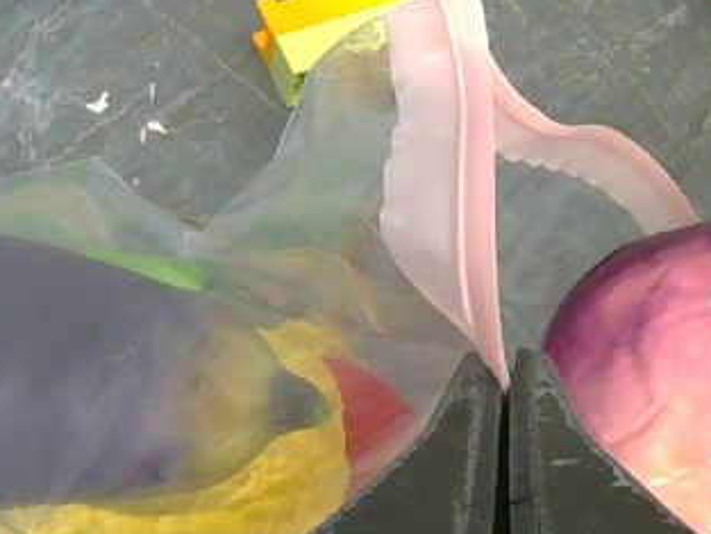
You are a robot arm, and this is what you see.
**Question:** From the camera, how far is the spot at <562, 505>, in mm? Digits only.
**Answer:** 88

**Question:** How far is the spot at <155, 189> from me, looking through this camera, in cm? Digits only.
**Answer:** 42.9

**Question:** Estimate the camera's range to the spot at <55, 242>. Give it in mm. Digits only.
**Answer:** 413

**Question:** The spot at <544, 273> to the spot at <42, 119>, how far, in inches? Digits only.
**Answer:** 8.8

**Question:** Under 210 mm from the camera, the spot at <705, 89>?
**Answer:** No.

